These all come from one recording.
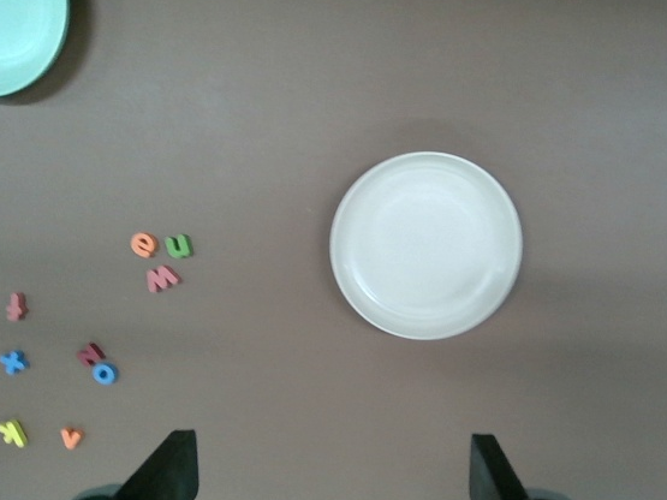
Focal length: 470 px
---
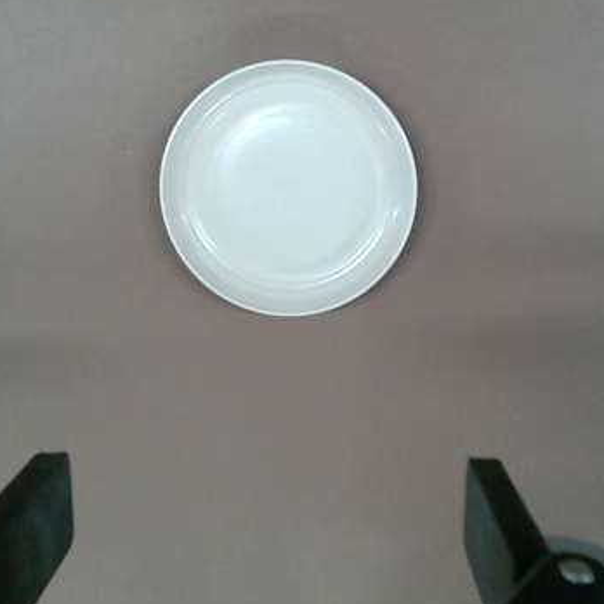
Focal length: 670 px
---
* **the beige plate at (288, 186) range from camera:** 0.538 metres.
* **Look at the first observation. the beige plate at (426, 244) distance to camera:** 0.508 metres.
